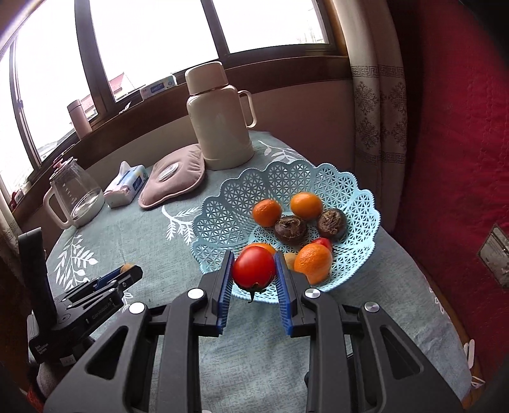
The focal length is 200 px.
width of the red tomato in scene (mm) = 26
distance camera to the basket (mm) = 297
